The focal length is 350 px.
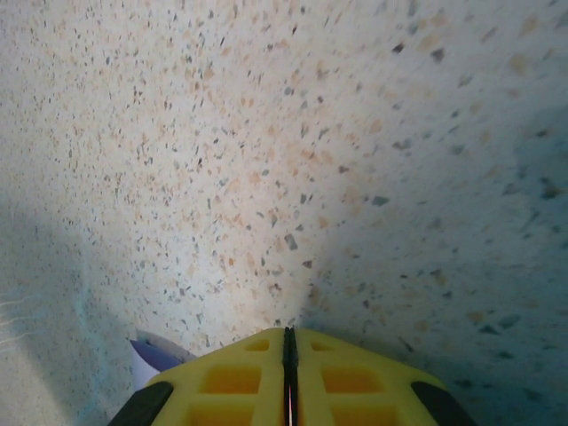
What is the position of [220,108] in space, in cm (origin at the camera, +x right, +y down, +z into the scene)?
(-2.0, -3.4, 10.8)

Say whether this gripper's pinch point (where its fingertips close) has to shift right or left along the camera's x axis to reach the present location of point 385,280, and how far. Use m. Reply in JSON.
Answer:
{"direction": "right", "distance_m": 0.022}

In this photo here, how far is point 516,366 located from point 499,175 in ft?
0.118

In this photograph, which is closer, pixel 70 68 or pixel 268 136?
pixel 268 136

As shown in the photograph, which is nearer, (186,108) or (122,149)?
(186,108)

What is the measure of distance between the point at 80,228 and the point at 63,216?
24 millimetres

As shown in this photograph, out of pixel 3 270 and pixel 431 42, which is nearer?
pixel 431 42

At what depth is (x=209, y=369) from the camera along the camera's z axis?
0.069 m

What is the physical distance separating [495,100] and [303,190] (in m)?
0.046

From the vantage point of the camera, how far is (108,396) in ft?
0.616

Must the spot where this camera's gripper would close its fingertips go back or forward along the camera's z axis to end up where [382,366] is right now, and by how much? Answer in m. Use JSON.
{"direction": "back", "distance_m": 0.025}

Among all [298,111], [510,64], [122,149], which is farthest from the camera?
[122,149]

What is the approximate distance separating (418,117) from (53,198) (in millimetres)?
218

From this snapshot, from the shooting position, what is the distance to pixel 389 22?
73 millimetres

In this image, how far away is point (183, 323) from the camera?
0.439 feet

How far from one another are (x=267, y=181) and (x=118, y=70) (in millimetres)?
95

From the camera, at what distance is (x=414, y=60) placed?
0.070 metres

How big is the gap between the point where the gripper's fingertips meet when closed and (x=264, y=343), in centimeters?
1.5

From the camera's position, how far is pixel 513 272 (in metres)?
0.063

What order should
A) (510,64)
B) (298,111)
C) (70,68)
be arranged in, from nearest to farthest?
(510,64) → (298,111) → (70,68)

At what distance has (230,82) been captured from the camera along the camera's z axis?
10.4 centimetres

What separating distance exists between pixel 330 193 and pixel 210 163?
4.6 cm

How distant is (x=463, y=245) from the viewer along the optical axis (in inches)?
2.69

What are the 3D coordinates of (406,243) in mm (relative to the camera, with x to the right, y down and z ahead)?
(26, 6, 75)

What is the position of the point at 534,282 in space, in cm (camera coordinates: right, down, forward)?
(4.5, 1.2, 6.1)

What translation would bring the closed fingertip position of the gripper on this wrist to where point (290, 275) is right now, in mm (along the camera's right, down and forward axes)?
(0, -18, 4)

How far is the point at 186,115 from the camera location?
0.119 m
